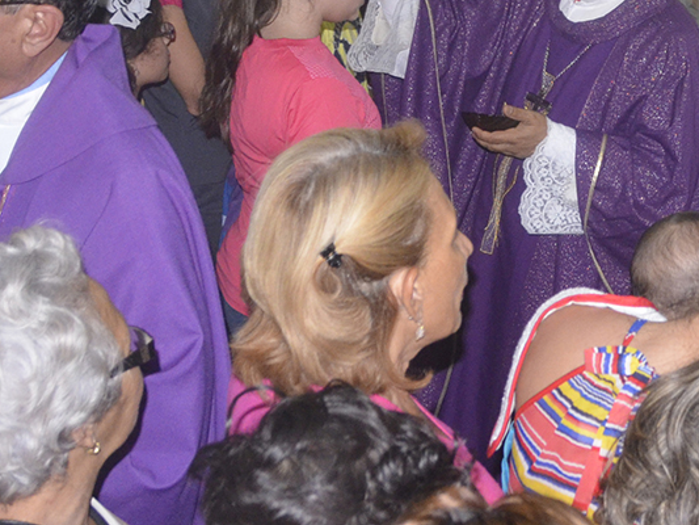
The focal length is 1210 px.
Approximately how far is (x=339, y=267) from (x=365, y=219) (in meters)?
0.08

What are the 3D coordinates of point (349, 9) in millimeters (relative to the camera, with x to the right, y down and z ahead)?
(1, -662, 3174)

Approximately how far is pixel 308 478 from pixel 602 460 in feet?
1.93

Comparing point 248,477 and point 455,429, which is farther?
point 455,429

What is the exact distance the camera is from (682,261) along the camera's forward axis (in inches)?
81.4

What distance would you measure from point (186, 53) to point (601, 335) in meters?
2.22

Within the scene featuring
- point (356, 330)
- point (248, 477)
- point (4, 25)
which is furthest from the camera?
point (4, 25)

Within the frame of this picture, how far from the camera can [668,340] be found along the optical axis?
6.13 feet

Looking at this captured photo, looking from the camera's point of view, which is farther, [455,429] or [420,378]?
[455,429]

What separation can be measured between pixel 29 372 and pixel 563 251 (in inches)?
83.8

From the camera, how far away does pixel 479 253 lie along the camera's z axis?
3787 millimetres

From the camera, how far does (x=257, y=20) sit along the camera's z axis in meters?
3.11

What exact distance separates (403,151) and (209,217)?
2098 millimetres

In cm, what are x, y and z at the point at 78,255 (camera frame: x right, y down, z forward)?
(-40, -1, 184)

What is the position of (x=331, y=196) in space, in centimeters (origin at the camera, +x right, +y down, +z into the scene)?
(-3, -10, 189)

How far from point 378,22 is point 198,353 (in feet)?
6.06

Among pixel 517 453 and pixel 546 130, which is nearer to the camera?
pixel 517 453

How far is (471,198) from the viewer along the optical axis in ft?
12.6

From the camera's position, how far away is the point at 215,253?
395cm

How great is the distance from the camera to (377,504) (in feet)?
4.78

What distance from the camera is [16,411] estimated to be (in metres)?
1.66

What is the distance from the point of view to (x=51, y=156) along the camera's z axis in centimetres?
237

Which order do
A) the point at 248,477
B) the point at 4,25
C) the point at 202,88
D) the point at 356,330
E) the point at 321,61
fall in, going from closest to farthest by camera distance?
the point at 248,477 → the point at 356,330 → the point at 4,25 → the point at 321,61 → the point at 202,88
